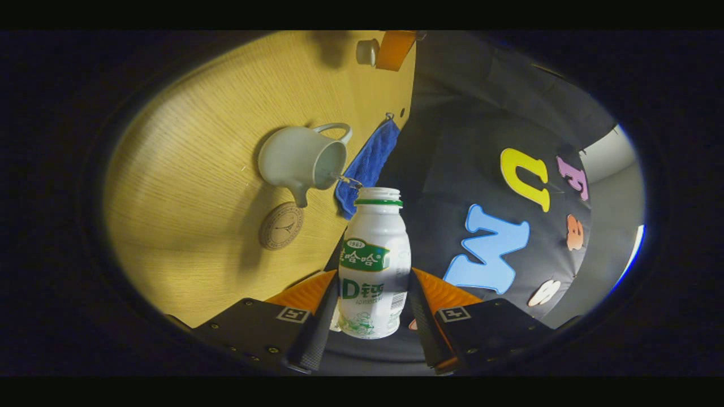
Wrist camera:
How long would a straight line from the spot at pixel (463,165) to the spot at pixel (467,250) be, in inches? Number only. 15.4
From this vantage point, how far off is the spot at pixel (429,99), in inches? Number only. 26.7
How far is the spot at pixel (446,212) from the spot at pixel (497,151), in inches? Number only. 18.9
